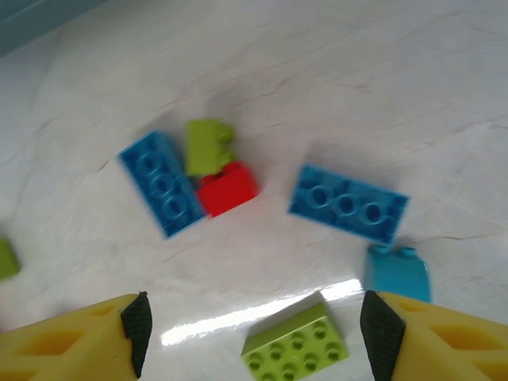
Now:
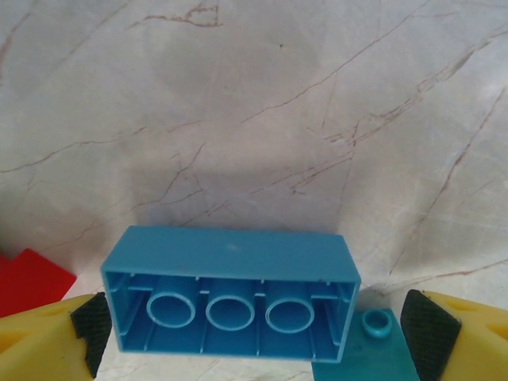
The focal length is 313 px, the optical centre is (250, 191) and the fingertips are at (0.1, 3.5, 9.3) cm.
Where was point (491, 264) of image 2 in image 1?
[472, 236]
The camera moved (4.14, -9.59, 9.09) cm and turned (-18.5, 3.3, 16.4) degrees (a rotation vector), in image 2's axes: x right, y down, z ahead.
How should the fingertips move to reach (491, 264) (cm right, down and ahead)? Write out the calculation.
Match in image 1: (472, 236)
Lens distortion: small
Corrected for the turn = (472, 236) rotated by (18.5, -3.3, -16.4) degrees = (443, 73)
Parallax in y = 73 − 264 = -191 px
Pixels from centre = 73 − 191 = -118 px
Depth = (focal length × move down − pixels from centre × move ahead) ÷ parallax = (313 × (-9.59) − (-118) × 9.09) ÷ (-191) = (-3001.67 − (-1072.62)) ÷ (-191) = -1929.05 ÷ (-191) = 10.1 cm
Right of the camera = (x − centre x) × depth ÷ focal length = (491 − 250) × 10.1 ÷ 313 = 7.8 cm
Down from the camera = (y − centre y) × depth ÷ focal length = (264 − 191) × 10.1 ÷ 313 = 2.4 cm
From the fingertips = (right, down, depth) − fingertips = (7.8, 2.4, 10.1) − (0.1, 3.5, 9.3) = (7.7, -1.1, 0.8) cm
Between the fingers? no
